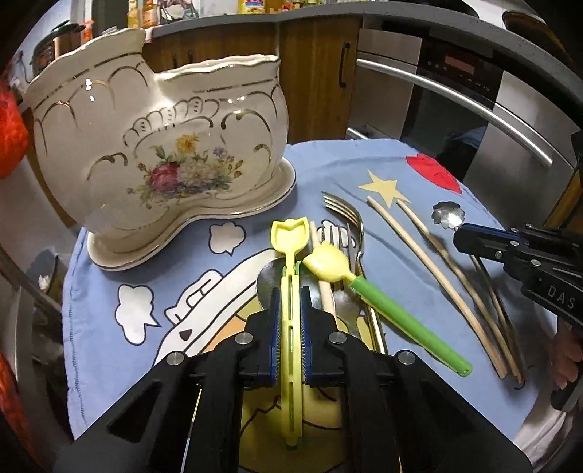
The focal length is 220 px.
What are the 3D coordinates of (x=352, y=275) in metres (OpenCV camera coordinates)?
(0.036, 0.021, 0.131)

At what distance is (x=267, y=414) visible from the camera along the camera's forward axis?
0.090 meters

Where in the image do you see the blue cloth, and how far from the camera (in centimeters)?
[327, 164], 22.2 centimeters

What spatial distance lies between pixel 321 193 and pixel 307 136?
74.9cm

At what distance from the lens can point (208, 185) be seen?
0.428ft

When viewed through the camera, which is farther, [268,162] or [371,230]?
[371,230]

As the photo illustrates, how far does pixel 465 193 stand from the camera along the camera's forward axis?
0.718 feet

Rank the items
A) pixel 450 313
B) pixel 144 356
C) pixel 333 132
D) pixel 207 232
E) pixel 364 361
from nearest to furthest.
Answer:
1. pixel 364 361
2. pixel 144 356
3. pixel 450 313
4. pixel 207 232
5. pixel 333 132

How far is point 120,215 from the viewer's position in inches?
3.96

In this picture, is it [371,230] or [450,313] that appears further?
[371,230]

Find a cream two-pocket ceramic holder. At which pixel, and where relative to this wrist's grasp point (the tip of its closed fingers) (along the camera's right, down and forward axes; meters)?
(164, 164), offset (-0.070, -0.077, -0.026)

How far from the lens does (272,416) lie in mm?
89

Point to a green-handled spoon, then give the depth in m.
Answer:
[400,319], 0.114 m

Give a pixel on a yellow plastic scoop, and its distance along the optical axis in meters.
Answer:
[289,236], 0.149 meters

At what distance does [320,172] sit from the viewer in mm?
213

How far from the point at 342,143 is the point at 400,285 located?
0.654 feet

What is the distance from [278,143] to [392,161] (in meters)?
0.171

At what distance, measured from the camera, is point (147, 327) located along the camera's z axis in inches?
4.44

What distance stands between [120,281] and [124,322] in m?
0.034

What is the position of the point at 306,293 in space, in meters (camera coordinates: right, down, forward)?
(0.007, 0.027, 0.112)

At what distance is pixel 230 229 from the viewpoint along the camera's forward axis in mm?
167
